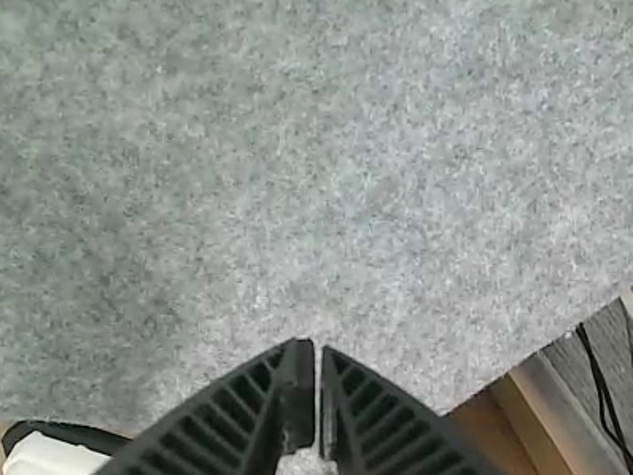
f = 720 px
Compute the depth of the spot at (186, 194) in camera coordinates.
Around 23.8 centimeters.
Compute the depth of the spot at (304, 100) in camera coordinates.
Around 23.2 centimeters.
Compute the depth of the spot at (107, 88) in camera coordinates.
Around 22.8 centimeters.
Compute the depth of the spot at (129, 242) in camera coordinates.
Around 24.2 centimeters.
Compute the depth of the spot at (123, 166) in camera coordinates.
Around 23.5 centimeters.
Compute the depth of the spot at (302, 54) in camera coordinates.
Around 22.7 centimeters.
